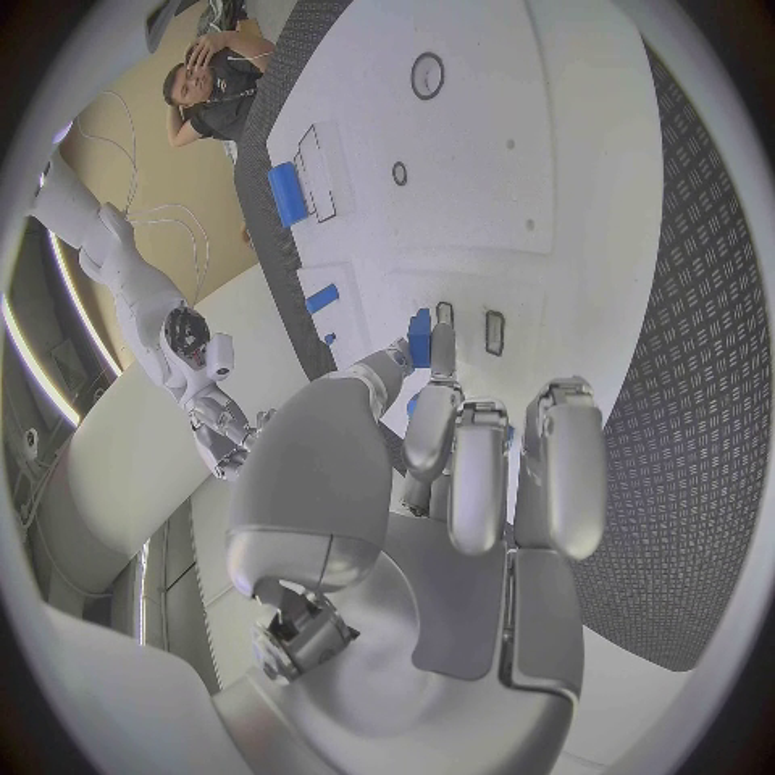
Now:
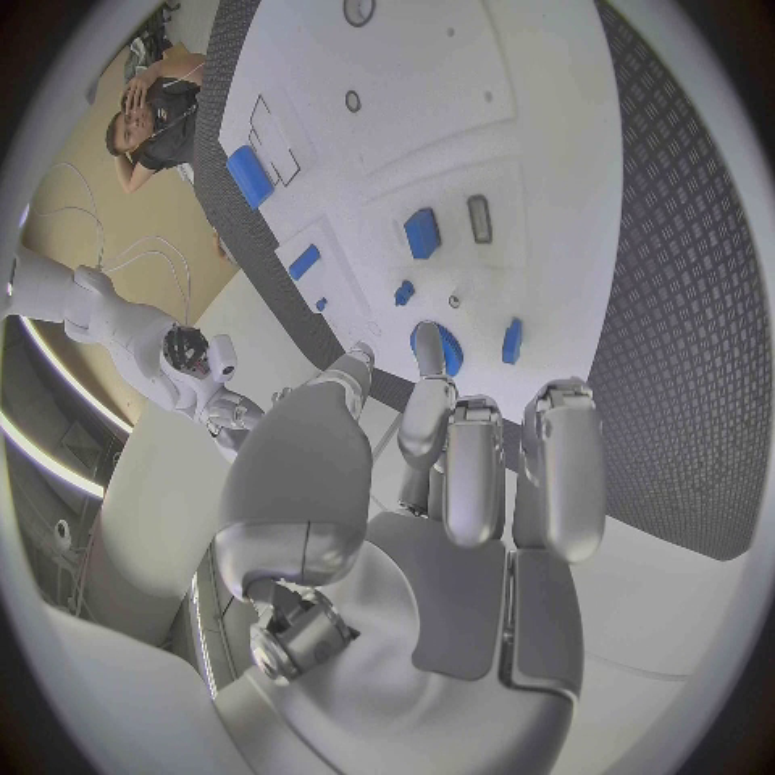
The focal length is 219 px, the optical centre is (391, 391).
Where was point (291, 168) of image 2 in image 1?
[328, 210]
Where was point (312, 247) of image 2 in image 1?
[332, 287]
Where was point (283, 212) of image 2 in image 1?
[312, 241]
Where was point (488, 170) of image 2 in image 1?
[512, 292]
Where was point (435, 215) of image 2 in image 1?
[453, 312]
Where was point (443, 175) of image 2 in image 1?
[469, 279]
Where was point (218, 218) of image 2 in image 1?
[250, 213]
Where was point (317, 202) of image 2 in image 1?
[346, 248]
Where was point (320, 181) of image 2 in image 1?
[353, 231]
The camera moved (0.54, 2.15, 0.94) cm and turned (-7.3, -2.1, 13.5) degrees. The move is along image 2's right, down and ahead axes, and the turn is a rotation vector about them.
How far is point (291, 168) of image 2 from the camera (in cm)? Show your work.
Match in image 1: (328, 210)
Lens distortion: too large to triangulate
Depth: about 13.5 cm
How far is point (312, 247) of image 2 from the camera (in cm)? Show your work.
Match in image 1: (332, 287)
Lens distortion: too large to triangulate
Depth: about 20.8 cm
